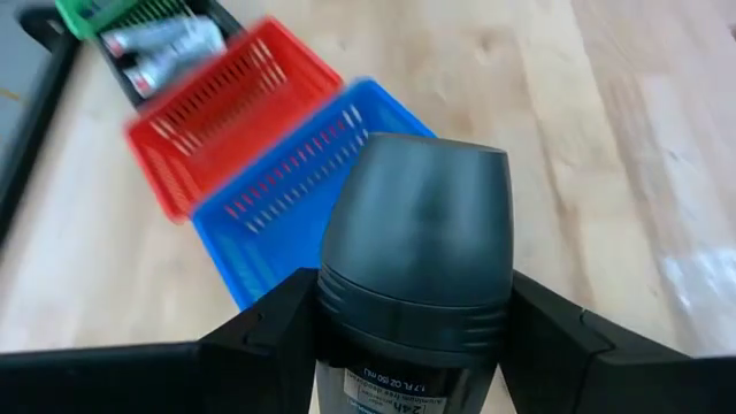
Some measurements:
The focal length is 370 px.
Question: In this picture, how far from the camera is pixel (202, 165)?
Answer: 31.9 centimeters

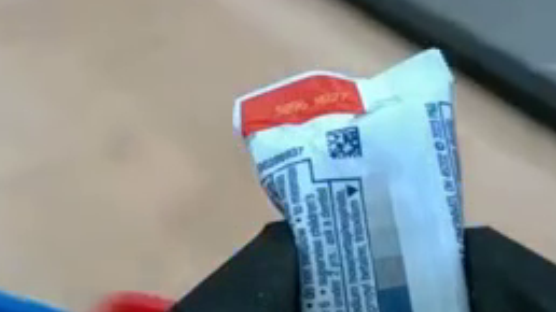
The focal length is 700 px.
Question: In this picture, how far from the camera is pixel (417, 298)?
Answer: 9.5 centimeters

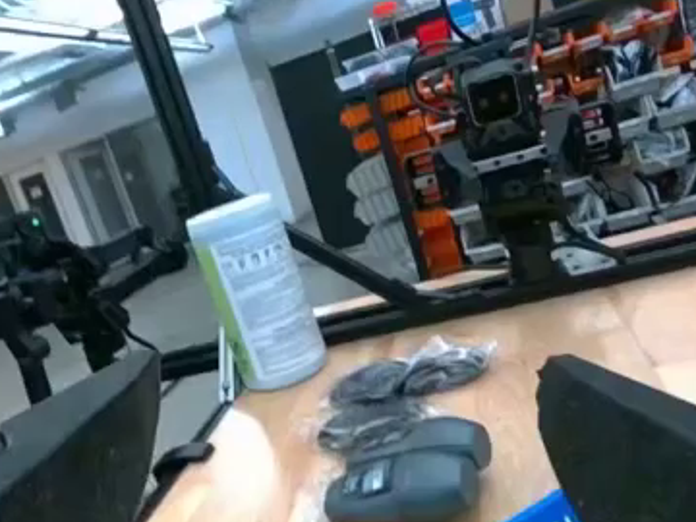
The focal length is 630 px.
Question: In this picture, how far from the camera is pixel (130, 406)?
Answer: 8.7 centimeters

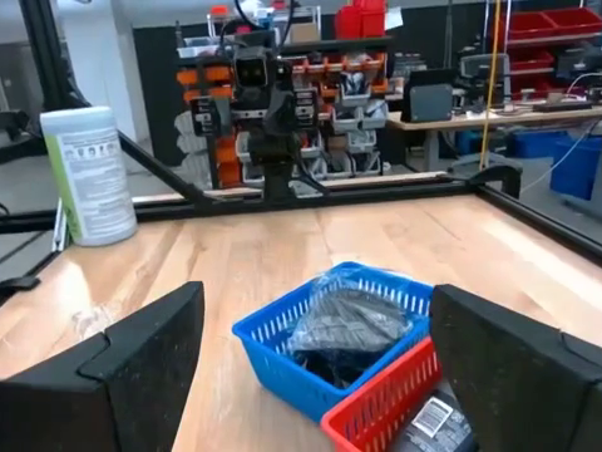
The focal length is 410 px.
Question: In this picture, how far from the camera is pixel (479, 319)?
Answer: 8.5 centimeters

